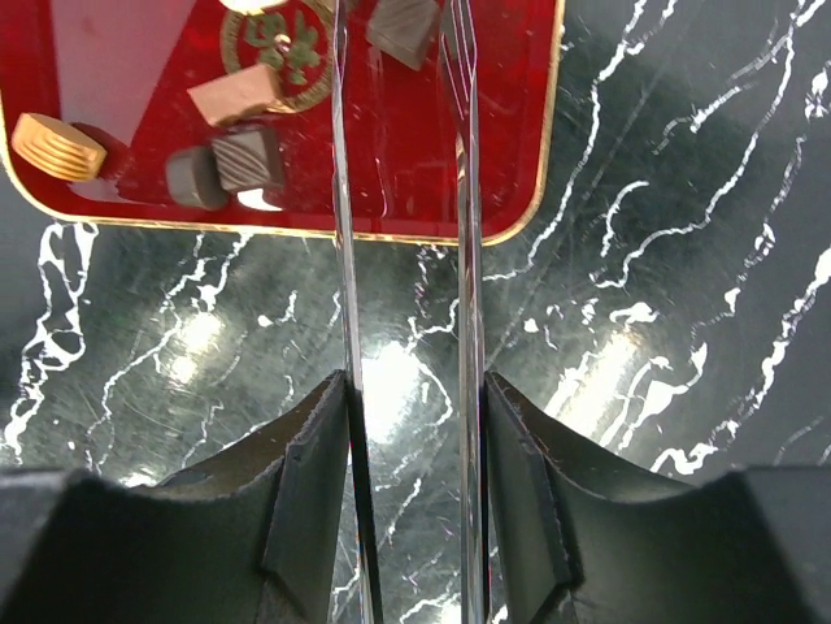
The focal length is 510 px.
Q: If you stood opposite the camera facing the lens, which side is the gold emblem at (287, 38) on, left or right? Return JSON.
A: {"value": "right"}
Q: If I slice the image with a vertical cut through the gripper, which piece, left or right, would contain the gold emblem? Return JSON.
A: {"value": "left"}
